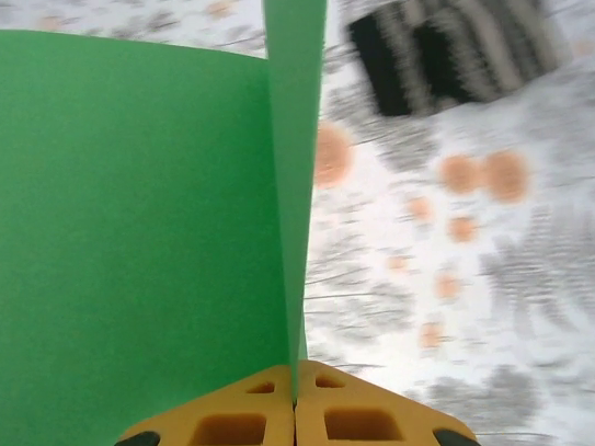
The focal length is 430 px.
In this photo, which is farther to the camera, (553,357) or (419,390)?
(553,357)

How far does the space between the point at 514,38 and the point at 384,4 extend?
102 mm

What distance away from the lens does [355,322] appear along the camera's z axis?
0.918 feet

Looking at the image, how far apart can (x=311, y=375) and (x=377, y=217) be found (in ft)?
0.710

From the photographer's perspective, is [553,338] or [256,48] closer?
[256,48]

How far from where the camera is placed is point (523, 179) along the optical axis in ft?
1.083

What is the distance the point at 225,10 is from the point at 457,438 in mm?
278

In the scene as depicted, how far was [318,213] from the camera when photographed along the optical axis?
280 mm

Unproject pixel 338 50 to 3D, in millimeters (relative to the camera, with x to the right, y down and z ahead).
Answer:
(27, -117, 294)

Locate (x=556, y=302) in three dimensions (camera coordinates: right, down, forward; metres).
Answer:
(0.196, 0.061, 0.329)

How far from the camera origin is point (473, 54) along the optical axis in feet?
1.011

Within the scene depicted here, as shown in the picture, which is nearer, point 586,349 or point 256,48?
point 256,48

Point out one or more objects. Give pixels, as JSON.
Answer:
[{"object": "green paper", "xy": [106, 236]}]

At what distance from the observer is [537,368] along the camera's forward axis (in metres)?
0.319

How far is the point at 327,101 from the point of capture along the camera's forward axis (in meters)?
0.288

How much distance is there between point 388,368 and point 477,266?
98 mm

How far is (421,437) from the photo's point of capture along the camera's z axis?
6.1 centimetres

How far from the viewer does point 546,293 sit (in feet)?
1.073
